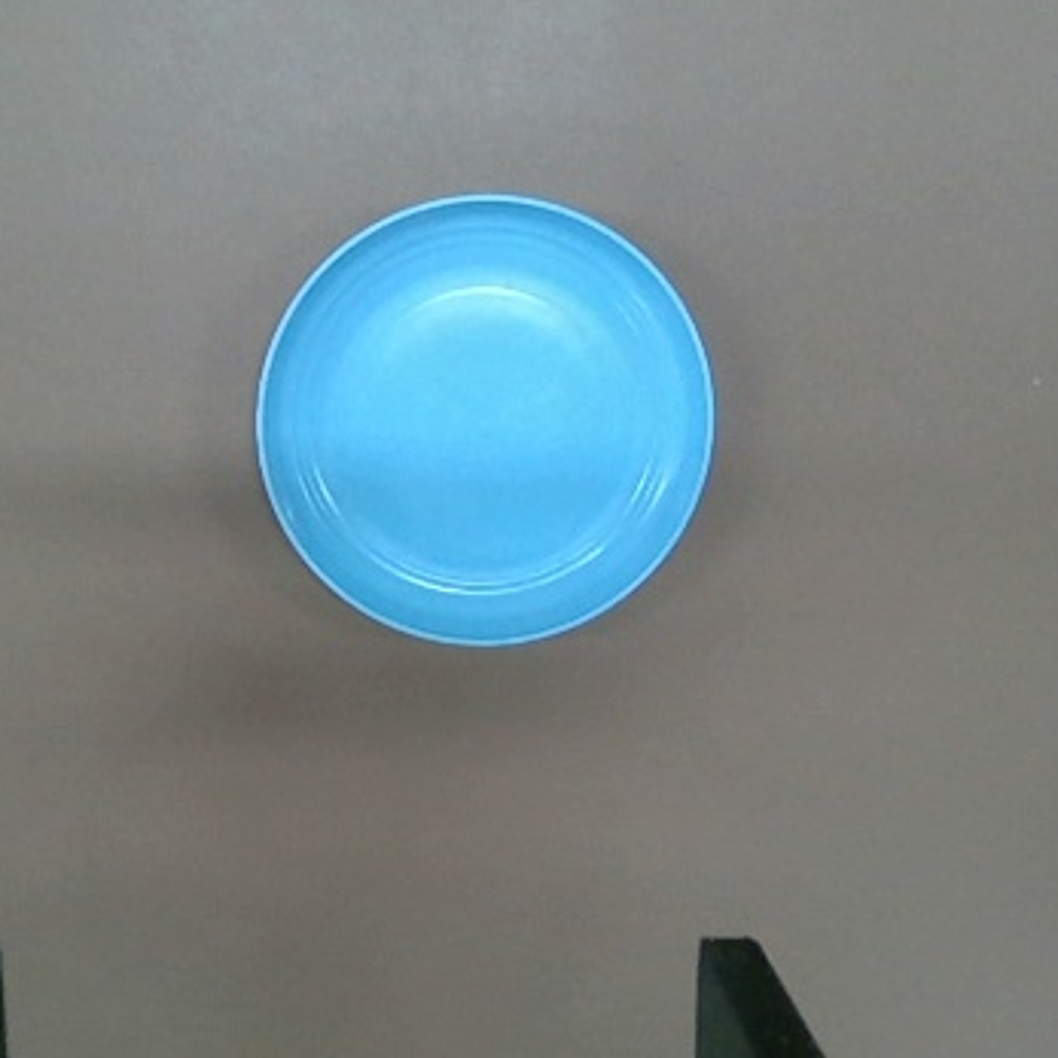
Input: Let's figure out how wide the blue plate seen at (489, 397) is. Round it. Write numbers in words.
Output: Twenty centimetres
